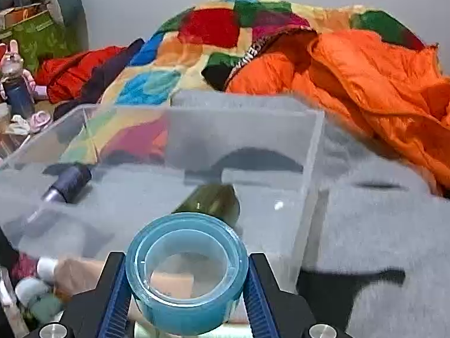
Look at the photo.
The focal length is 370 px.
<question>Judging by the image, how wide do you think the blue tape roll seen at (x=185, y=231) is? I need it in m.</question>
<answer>0.038m.</answer>
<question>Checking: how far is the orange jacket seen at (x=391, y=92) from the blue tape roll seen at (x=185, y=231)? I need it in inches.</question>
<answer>17.4in.</answer>
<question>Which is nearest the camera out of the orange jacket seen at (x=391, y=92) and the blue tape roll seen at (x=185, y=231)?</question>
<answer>The blue tape roll.</answer>
